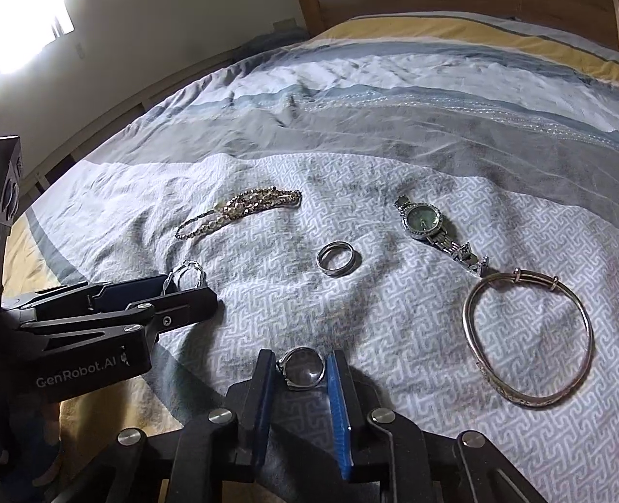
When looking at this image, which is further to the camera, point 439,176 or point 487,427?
point 439,176

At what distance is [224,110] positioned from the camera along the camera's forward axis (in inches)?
19.18

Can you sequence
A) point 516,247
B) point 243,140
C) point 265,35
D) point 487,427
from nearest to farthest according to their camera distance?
point 487,427 → point 516,247 → point 243,140 → point 265,35

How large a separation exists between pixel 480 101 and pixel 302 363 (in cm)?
37.3

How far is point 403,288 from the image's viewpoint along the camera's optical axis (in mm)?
132

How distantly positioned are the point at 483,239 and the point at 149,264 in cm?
21.6

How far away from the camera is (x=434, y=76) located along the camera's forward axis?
412 millimetres

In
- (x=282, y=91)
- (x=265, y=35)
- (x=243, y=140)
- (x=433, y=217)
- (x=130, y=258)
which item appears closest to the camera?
(x=433, y=217)

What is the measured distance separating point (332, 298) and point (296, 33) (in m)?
1.853

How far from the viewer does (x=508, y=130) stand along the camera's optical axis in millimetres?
226

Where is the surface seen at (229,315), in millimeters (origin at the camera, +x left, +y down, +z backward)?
(39, 31, -142)

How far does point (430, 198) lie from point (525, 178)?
8.1 cm

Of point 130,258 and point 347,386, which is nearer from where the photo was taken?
point 347,386

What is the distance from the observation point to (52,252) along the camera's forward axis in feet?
0.908

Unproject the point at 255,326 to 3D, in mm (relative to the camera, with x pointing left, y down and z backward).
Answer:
(25, 34, -133)

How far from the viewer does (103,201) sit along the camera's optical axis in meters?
0.335

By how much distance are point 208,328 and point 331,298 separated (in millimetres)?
62

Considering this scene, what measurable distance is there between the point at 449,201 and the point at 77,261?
1.094 ft

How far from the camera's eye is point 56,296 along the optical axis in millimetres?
128

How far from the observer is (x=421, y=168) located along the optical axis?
0.187 m

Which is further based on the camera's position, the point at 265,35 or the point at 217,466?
the point at 265,35

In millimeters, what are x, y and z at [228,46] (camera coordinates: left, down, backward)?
(482, -1298, -1490)

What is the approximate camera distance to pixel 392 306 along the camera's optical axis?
4.99 inches
